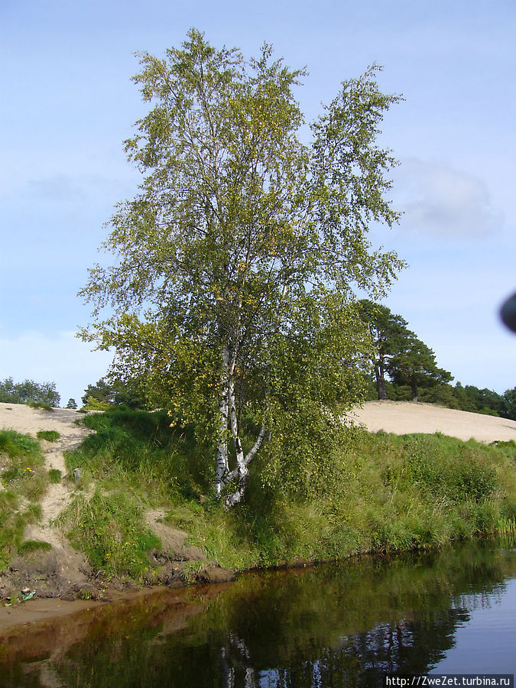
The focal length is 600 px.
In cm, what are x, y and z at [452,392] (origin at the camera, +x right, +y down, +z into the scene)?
(2376, 592, 7312)

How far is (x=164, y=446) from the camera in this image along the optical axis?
23.3m

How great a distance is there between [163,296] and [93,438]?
19.1 ft

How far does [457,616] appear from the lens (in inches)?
550

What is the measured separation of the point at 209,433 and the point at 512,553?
11.9m

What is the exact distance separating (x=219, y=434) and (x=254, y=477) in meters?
4.38

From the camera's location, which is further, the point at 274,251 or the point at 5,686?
the point at 274,251

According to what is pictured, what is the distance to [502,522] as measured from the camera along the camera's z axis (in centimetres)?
2703

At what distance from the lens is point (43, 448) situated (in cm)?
2102

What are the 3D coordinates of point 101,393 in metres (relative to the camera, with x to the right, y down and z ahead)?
(-17.00, 5.35, 65.06)

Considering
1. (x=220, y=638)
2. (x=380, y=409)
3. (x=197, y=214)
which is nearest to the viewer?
(x=220, y=638)

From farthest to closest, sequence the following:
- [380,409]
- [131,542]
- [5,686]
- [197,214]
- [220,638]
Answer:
[380,409]
[197,214]
[131,542]
[220,638]
[5,686]

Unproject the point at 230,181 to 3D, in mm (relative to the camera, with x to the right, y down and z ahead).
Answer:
(-938, -5534, 20438)

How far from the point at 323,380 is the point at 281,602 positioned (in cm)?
661

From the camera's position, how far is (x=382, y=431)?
34500 millimetres

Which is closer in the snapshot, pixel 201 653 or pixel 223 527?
pixel 201 653

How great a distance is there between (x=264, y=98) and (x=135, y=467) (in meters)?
13.4

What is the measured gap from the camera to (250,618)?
1419 cm

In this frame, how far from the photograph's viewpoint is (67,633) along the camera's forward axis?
1334 centimetres

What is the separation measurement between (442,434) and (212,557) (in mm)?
23259

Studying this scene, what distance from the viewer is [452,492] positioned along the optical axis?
27.2 meters

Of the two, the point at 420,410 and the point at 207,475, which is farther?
the point at 420,410

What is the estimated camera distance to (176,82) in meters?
21.3
